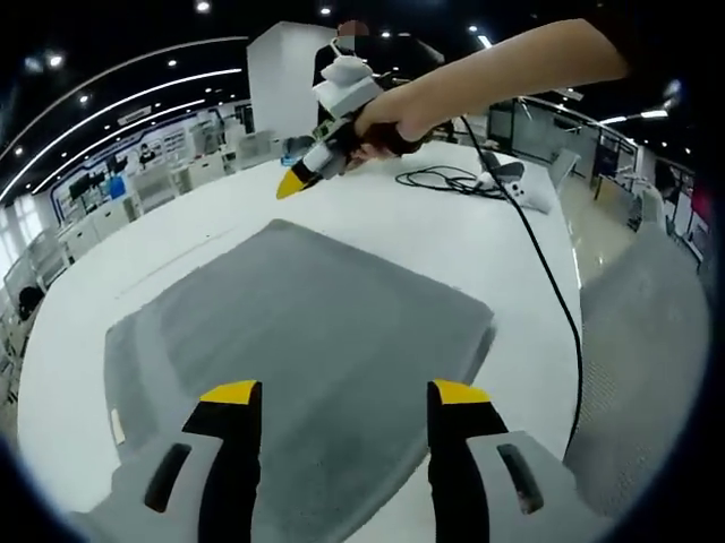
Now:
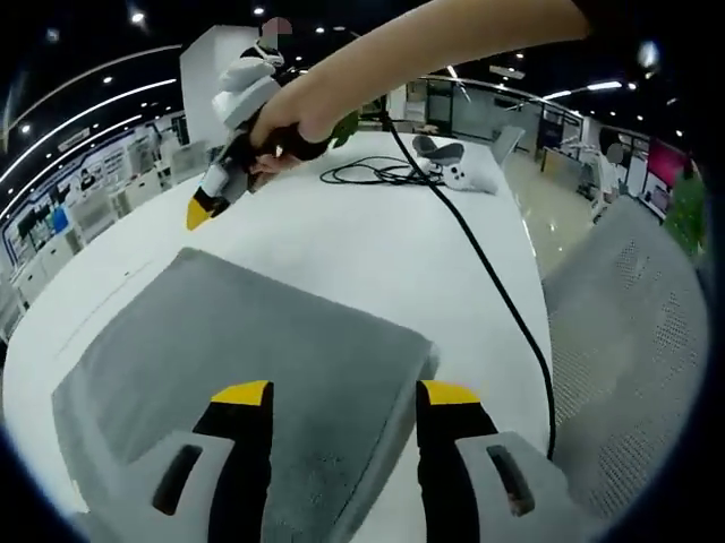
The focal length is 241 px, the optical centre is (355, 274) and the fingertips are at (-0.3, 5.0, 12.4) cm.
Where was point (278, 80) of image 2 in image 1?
[377, 82]
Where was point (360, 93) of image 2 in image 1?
[457, 107]
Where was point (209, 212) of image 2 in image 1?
[303, 184]
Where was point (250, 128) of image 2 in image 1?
[355, 119]
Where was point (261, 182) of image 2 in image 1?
[350, 167]
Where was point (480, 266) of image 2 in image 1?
[537, 262]
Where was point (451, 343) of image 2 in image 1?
[506, 325]
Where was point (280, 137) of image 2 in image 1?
[378, 132]
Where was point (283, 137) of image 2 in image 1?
[381, 132]
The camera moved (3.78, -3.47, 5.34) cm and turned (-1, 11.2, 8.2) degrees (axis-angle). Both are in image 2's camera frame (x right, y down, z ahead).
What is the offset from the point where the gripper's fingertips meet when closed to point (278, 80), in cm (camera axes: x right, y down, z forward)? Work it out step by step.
Same point in image 1: (377, 82)
Lens distortion: too large to triangulate
Estimated depth ≈ 17.0 cm
Right of the camera ≈ -7.6 cm
Down from the camera ≈ -19.1 cm
From the fingertips = (right, down, depth) - fingertips = (-7.6, -19.1, 17.0) - (-0.3, 5.0, 12.4) = (-7.3, -24.1, 4.6) cm
Between the fingers? no
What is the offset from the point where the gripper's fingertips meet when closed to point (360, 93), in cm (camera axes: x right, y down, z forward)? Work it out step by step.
Same point in image 1: (457, 107)
Lens distortion: too large to triangulate
Estimated depth ≈ 14.2 cm
Right of the camera ≈ 0.4 cm
Down from the camera ≈ -13.6 cm
From the fingertips = (right, down, depth) - fingertips = (0.4, -13.6, 14.2) - (-0.3, 5.0, 12.4) = (0.7, -18.6, 1.8) cm
Between the fingers? no
